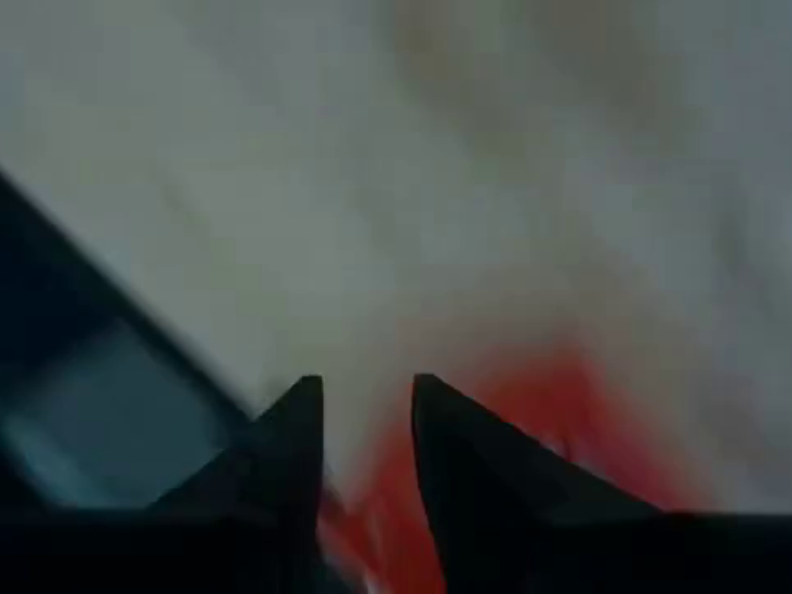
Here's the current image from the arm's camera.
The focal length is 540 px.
The red tray seen at [550, 396] is at a depth of 198 mm.
To line up with the red tray seen at [550, 396], the gripper must shift right.
In the gripper's frame, the red tray seen at [550, 396] sits relative to its pointing line, up or down, at 48 mm down.
